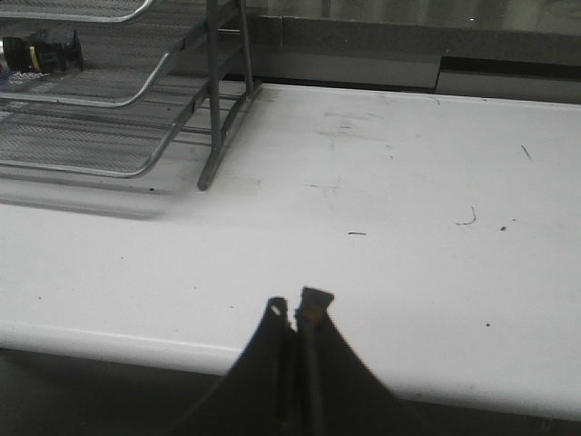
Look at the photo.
Query: Of point (136, 230) and point (464, 385), which lies nearer to the camera?
(A) point (136, 230) (B) point (464, 385)
Result: (B)
Query: Work out which of point (202, 305) and point (472, 187) is closer to the camera.
(A) point (472, 187) (B) point (202, 305)
Result: (B)
Query: Point (437, 345) and point (553, 40): which of them is farther from the lens?
(A) point (553, 40) (B) point (437, 345)
Result: (A)
Query: depth from camera for point (495, 221)
(A) 15.9 inches (B) 4.6 inches (C) 8.6 inches
Result: (A)
Query: Estimate how far point (136, 230) lies from point (437, 345) in the physical scene.
(A) 9.9 inches (B) 5.8 inches
Result: (A)
Query: I need the actual distance from point (472, 187) to point (464, 385), not the on-screen one.
(A) 9.3 inches (B) 16.5 inches (C) 5.2 inches (D) 2.9 inches
Result: (A)
